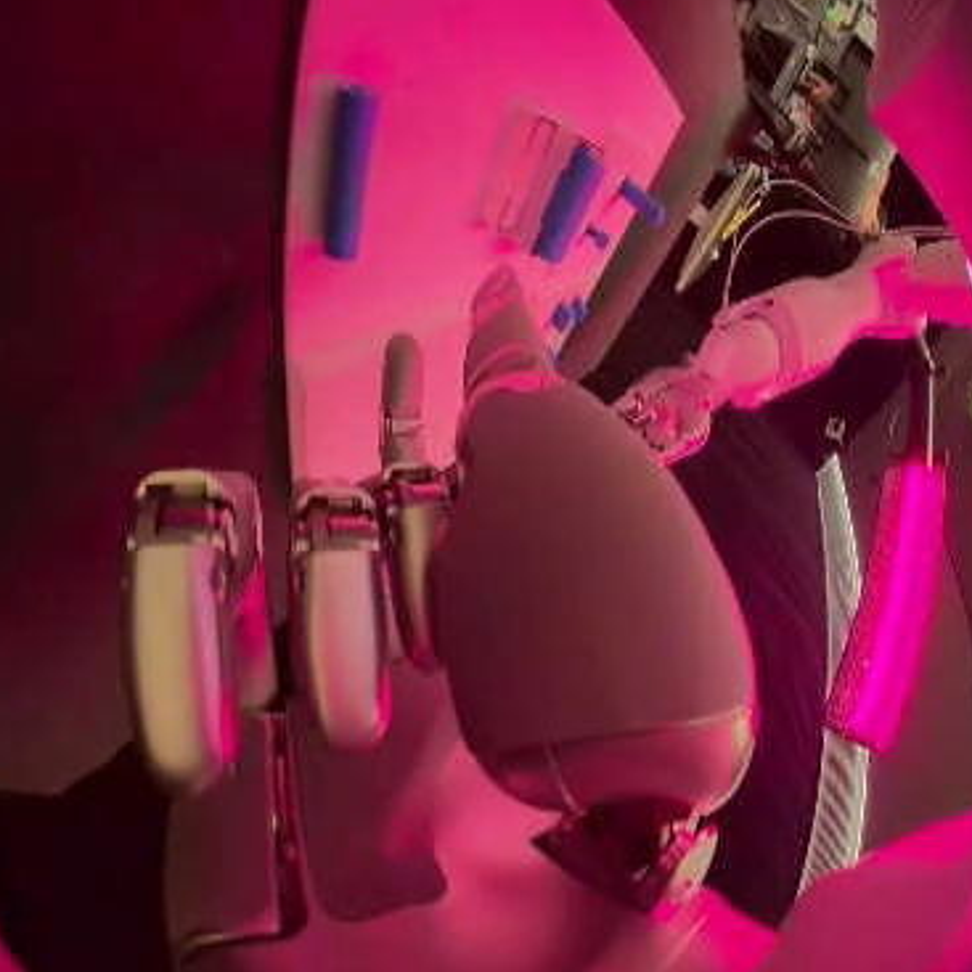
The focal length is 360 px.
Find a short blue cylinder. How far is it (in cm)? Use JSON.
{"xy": [356, 107], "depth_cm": 8.6}
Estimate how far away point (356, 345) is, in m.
0.180
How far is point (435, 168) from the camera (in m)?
0.142
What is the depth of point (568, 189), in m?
0.183
